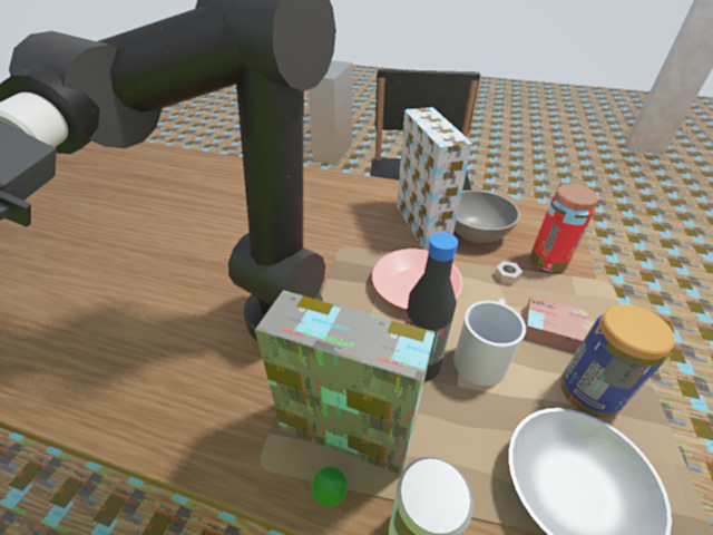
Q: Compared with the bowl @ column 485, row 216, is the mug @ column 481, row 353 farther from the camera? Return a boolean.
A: false
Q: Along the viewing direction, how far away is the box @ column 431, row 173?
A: 27.0 in from the camera.
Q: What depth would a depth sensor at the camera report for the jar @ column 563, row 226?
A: Approximately 26.2 in.
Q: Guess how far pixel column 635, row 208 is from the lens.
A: It's about 93.9 in away.
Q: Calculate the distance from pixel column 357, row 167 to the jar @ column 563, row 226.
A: Straight line: 87.4 in.
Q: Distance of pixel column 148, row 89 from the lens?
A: It's about 15.3 in away.
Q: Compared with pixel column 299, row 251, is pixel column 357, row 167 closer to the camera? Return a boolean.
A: false
